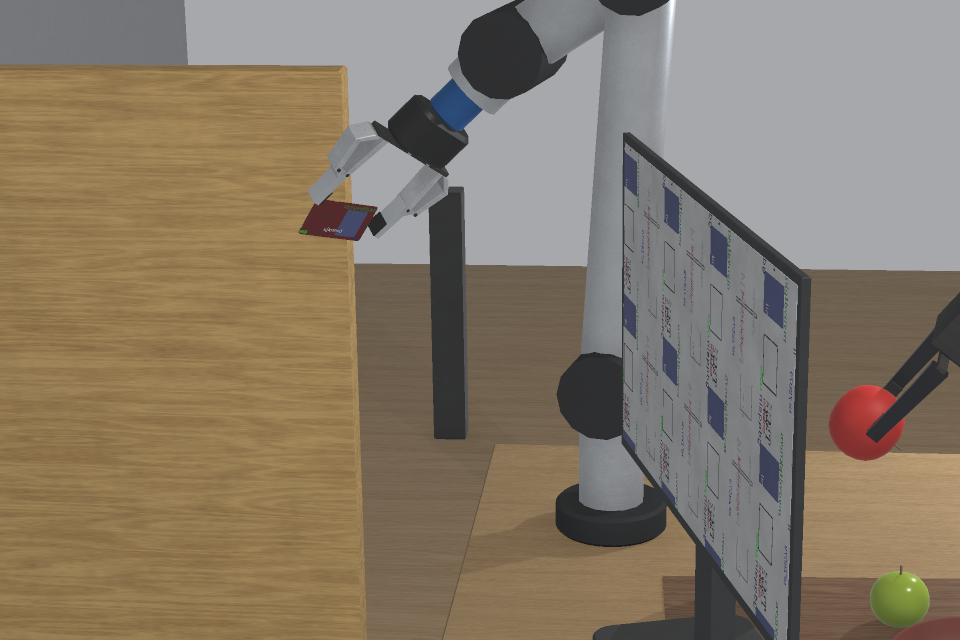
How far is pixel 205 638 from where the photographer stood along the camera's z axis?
3109 mm

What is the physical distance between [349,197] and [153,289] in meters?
0.308

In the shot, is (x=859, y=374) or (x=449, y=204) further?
(x=859, y=374)

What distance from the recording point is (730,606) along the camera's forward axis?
2.050 m

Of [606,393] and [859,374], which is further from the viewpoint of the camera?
[859,374]

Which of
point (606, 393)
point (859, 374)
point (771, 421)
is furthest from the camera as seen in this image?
point (859, 374)

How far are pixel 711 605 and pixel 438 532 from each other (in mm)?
2703

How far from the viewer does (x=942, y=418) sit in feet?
17.649

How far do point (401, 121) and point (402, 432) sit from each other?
299.8cm

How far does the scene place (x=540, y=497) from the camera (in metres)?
2.553

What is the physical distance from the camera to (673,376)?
2.084m

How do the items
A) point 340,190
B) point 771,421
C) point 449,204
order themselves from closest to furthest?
point 771,421 < point 340,190 < point 449,204

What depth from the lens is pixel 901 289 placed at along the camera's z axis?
6484 millimetres

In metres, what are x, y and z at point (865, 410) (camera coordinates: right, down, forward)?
(0.418, 0.098, 2.277)

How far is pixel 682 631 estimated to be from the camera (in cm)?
216.8

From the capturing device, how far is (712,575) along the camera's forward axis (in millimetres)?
2037

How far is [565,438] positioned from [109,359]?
2.421m

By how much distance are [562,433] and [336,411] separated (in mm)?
2379

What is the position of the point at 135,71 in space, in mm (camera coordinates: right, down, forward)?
(-470, -339, 2864)

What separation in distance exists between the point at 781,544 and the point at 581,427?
618 millimetres

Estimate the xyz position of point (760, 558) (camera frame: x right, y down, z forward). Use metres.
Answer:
(0.247, 0.210, 1.844)

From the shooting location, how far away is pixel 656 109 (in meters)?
2.279
